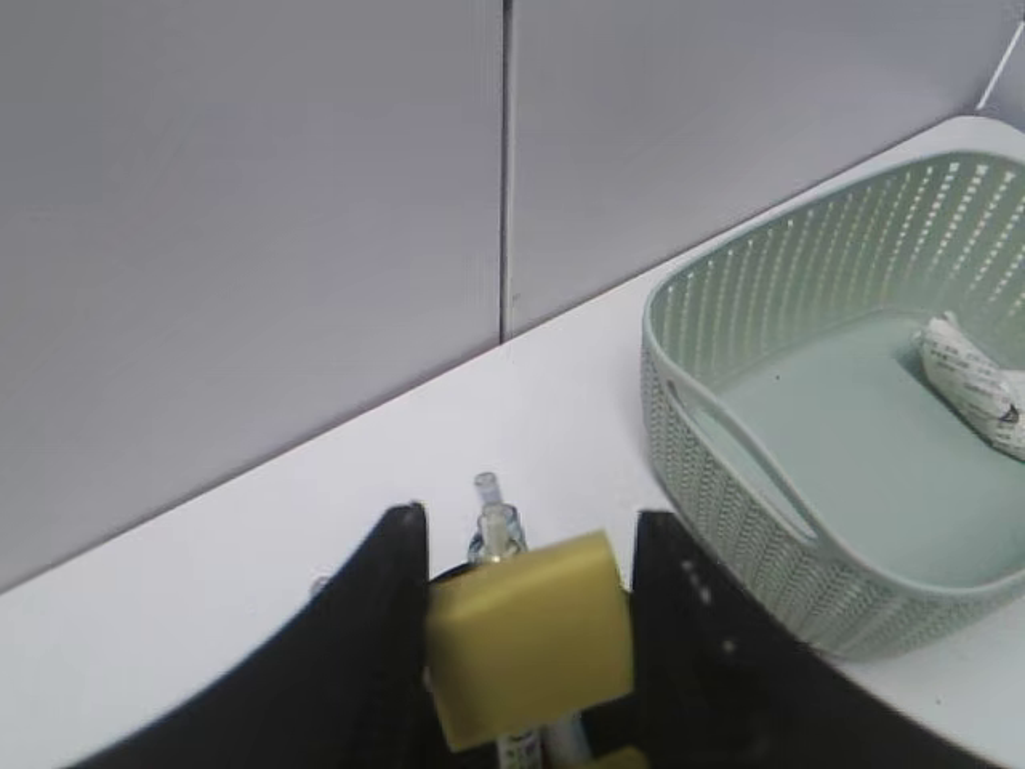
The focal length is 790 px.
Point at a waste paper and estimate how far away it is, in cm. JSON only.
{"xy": [969, 369], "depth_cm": 34.9}
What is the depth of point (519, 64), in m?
0.294
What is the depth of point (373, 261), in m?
0.312
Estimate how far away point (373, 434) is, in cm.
35.6
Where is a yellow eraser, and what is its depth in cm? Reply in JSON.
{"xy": [527, 640], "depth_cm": 11.8}
